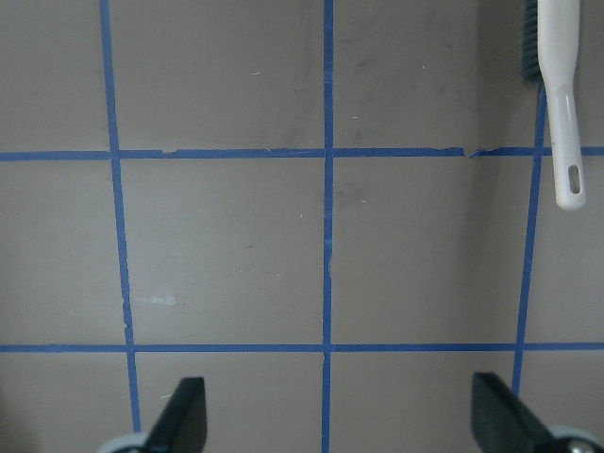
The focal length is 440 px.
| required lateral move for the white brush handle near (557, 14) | right |
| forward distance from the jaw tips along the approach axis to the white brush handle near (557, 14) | 28.6 centimeters |
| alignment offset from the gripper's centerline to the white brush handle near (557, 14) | 22.9 centimeters to the right and 23.5 centimeters up |
